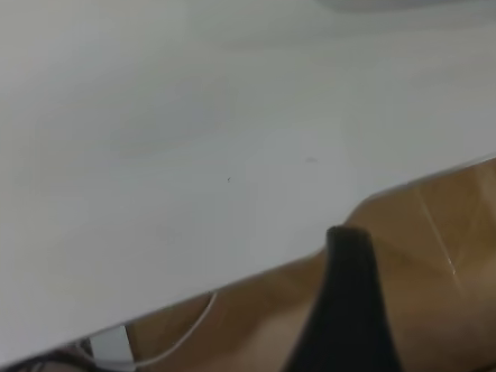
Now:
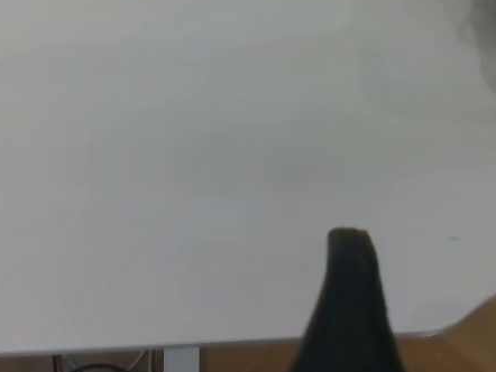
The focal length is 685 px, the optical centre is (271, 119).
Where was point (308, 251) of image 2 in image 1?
[175, 211]
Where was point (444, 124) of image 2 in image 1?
[281, 49]
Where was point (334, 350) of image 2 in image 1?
on the gripper
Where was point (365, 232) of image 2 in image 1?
[227, 176]
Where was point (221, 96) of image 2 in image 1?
[46, 75]
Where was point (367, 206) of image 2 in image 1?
[224, 150]
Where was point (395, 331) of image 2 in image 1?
[276, 263]
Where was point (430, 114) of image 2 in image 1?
[265, 42]
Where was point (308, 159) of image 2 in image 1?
[154, 118]
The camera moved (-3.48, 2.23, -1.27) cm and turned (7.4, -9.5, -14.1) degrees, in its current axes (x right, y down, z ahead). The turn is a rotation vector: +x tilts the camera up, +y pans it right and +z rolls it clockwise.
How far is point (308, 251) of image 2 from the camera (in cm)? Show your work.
In image 1: (175, 211)
Lens distortion: small
Corrected for the turn = (175, 211) rotated by (-7.4, 9.5, 14.1) degrees = (257, 288)
Shift in x = 257 - 308 = -51 px
Pixels from centre = 257 - 271 = -14 px
Depth = (focal length · move right - pixels from centre · move ahead) / shift = (685 · (-3.48) - (-14) · (-1.27)) / (-51) = (-2383.8 - 17.78) / (-51) = -2401.58 / (-51) = 47.1 cm
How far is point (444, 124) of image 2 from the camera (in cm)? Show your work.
In image 1: (281, 49)
Lens distortion: small
Corrected for the turn = (281, 49) rotated by (-7.4, 9.5, 14.1) degrees = (401, 155)
Shift in x = 401 - 444 = -43 px
Pixels from centre = 401 - 271 = 130 px
Depth = (focal length · move right - pixels from centre · move ahead) / shift = (685 · (-3.48) - 130 · (-1.27)) / (-43) = (-2383.8 - (-165.1)) / (-43) = -2218.7 / (-43) = 51.6 cm
